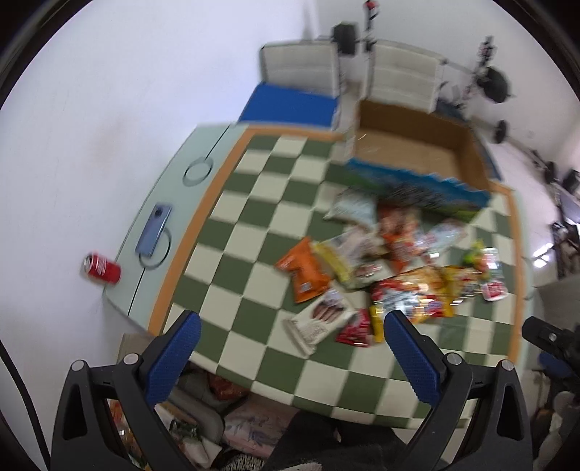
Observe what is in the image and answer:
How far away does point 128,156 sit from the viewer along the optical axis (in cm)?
46.2

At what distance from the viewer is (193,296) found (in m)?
0.422

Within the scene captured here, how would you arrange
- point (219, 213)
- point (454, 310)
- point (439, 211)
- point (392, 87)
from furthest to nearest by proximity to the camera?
point (392, 87) > point (219, 213) > point (439, 211) > point (454, 310)

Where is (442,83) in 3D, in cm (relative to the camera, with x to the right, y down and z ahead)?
(132.1, -143.4, 120.6)

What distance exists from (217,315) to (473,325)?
1.672ft

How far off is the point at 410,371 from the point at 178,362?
0.108 m

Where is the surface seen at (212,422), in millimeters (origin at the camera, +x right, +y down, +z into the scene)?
(-274, 612, 554)

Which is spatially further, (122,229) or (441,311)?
(122,229)

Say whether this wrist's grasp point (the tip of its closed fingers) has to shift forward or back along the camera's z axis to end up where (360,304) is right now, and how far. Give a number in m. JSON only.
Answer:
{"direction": "forward", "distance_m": 0.236}

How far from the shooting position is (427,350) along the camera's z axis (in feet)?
0.242

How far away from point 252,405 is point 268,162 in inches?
42.31

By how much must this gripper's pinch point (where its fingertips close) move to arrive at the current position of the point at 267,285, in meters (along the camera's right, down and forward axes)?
(-0.045, 0.038, 0.277)

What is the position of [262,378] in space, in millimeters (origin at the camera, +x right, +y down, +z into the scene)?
(-52, 234, 343)

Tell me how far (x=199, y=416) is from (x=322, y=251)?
710 mm

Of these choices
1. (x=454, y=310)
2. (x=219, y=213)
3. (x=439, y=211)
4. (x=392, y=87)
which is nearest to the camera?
(x=454, y=310)

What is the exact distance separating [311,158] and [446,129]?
0.369m

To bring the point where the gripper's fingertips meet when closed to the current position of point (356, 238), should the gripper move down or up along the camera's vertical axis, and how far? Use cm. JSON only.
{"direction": "up", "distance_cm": 4.9}

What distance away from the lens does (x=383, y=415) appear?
0.924 ft

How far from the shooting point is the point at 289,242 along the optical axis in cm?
43.2

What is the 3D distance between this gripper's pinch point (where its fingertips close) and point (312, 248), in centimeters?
27.9

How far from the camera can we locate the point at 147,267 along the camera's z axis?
46.7 cm

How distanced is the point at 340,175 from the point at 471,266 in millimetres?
353

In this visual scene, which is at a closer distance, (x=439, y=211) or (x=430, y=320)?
(x=430, y=320)

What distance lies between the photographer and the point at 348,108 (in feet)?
5.191

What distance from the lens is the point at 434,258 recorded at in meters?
0.370

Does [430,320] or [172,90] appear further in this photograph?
[172,90]

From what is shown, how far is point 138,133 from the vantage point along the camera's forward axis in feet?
1.517
